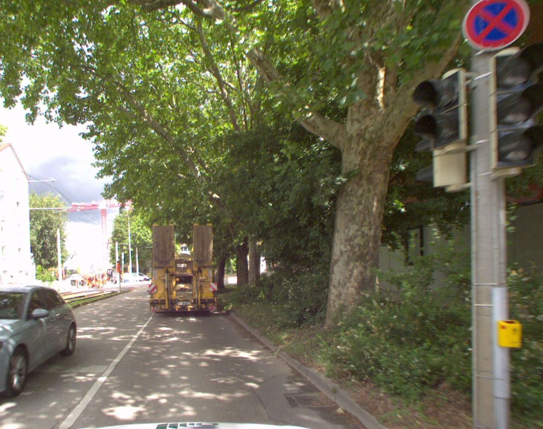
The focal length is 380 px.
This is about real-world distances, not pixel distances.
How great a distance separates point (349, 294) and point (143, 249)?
2808 inches

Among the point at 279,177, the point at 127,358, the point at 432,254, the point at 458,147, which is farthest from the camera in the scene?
the point at 432,254

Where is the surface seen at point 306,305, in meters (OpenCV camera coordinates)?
(0.70, 1.93, 8.39)

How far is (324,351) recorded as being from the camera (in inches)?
191

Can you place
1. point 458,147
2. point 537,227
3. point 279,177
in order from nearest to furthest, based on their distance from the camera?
point 458,147 → point 279,177 → point 537,227

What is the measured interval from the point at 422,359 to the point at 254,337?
5516 millimetres

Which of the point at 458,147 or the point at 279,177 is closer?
the point at 458,147

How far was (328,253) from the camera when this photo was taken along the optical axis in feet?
26.9

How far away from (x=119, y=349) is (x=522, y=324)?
641 centimetres

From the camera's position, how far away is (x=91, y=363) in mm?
5944

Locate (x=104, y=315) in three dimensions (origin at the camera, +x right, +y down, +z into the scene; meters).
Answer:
(-6.46, 3.81, 13.65)

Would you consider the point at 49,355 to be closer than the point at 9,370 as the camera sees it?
No

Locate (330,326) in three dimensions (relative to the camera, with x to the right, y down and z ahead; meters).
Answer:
(0.96, 1.89, 6.76)

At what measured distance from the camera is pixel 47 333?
5198 mm

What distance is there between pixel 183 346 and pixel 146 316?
6.82 metres

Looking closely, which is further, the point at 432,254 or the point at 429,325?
the point at 432,254

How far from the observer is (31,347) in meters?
4.72

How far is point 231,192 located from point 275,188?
181 cm

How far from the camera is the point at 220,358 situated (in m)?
6.72

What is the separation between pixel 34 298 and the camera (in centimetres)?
607

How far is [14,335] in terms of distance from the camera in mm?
4349

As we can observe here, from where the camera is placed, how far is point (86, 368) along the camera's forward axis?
5598 mm

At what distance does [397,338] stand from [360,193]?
300 centimetres
